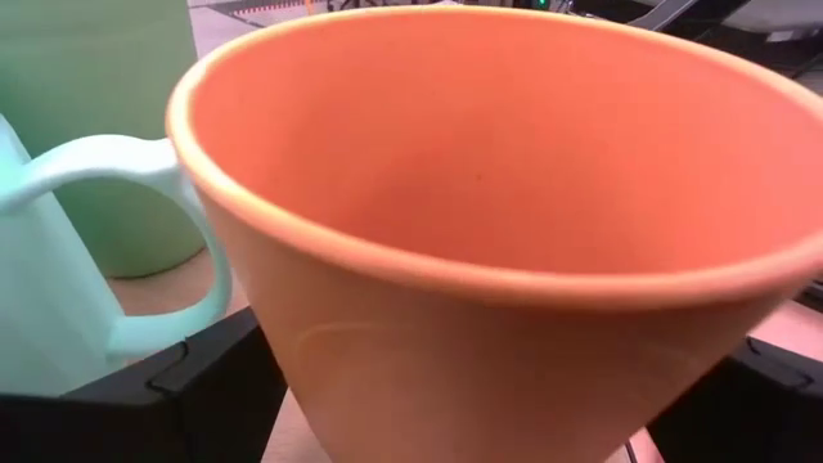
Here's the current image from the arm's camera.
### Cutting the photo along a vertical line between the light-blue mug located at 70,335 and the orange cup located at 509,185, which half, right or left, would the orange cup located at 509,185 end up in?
right

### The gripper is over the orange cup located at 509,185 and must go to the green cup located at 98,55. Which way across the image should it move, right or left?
left

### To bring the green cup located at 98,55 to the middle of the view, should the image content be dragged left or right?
right

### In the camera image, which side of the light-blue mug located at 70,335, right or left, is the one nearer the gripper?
right

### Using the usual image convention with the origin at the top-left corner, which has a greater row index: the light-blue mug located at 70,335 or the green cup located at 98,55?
the light-blue mug

